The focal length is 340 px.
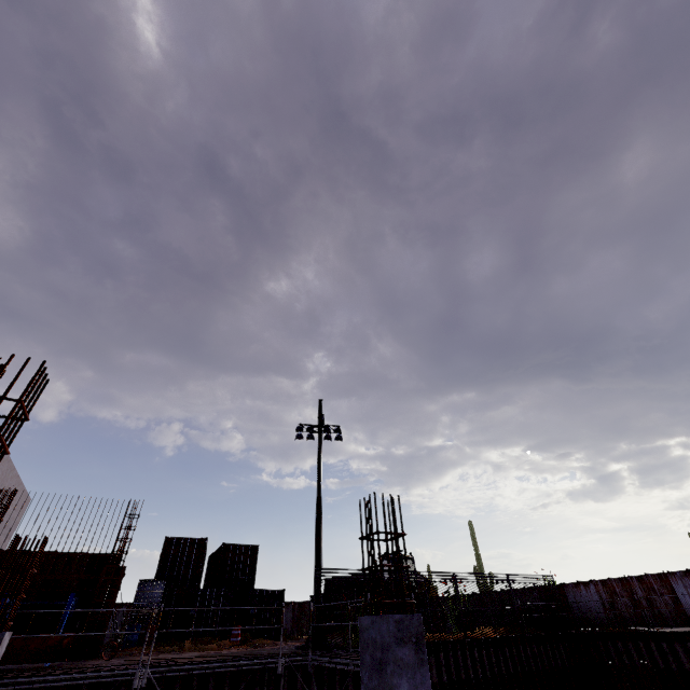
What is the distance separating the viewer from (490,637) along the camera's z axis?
16.9 metres

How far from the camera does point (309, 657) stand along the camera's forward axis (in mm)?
11102

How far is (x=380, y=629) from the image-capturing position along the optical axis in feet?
13.9

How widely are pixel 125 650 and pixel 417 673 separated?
51.8 ft

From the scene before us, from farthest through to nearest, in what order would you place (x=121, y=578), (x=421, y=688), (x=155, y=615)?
1. (x=155, y=615)
2. (x=121, y=578)
3. (x=421, y=688)

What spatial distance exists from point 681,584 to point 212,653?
22.4m

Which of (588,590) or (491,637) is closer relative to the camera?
(491,637)

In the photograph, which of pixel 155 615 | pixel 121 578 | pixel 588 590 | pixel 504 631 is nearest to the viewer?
pixel 121 578

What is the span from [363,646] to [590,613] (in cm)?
2461

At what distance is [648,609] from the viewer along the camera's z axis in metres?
18.3

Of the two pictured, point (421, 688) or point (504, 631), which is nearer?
point (421, 688)

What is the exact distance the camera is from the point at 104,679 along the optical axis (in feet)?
29.1

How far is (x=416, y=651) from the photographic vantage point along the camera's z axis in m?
4.20

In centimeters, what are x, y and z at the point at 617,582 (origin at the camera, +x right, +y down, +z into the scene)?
(1556, 1359, 1972)

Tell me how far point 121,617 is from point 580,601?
29.4 meters

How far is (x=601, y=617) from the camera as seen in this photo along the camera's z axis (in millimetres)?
19922

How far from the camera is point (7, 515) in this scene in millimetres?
30484

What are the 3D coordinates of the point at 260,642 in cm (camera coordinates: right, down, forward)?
(-439, 1542, 1791)

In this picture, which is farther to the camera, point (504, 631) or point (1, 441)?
point (504, 631)

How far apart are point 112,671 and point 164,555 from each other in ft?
41.3

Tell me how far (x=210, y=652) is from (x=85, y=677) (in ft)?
16.2

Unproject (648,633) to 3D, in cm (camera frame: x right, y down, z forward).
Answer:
(1429, 1358, 1625)

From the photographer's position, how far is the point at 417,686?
3998 millimetres
